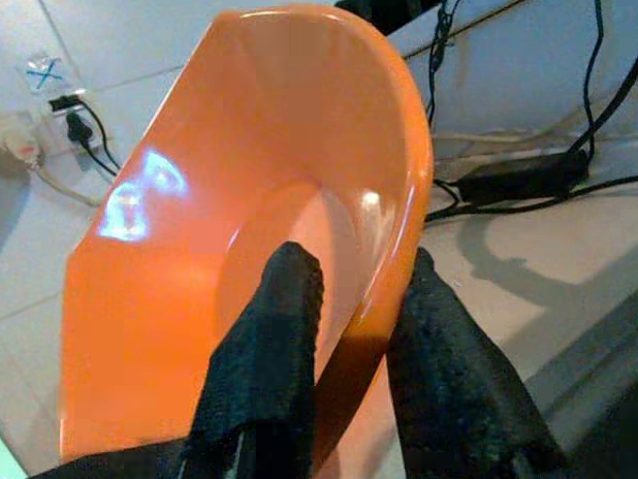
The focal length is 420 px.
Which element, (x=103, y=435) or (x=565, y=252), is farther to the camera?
(x=565, y=252)

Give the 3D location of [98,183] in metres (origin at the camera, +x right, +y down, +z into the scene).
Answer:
(-0.373, -0.095, 0.696)

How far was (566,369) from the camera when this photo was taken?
219 mm

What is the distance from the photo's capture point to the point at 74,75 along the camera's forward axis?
660 millimetres

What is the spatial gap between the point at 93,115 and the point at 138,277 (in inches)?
20.95

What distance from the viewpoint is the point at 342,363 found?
0.240 feet

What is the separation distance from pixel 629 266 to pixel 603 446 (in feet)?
0.486

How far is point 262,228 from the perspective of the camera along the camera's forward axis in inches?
8.30

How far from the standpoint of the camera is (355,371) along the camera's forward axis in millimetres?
74

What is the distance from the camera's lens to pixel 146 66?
703 mm

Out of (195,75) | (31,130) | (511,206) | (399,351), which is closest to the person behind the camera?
(399,351)

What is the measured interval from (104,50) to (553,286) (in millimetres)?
733

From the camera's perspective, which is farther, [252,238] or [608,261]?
[608,261]

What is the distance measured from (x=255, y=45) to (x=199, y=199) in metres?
0.094

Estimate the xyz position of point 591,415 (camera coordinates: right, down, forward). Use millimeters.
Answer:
(127, 82, 191)

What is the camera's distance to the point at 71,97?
655mm

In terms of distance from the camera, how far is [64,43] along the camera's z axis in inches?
25.60

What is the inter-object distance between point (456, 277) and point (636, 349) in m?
0.153

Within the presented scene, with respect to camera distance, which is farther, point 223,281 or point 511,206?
point 511,206

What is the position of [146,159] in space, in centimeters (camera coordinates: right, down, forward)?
(-9.8, -4.5, 23.3)

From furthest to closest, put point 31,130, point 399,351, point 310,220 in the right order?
point 31,130 > point 310,220 > point 399,351

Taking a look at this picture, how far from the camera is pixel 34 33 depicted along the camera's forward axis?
63.5 centimetres

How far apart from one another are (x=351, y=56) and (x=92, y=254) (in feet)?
0.619
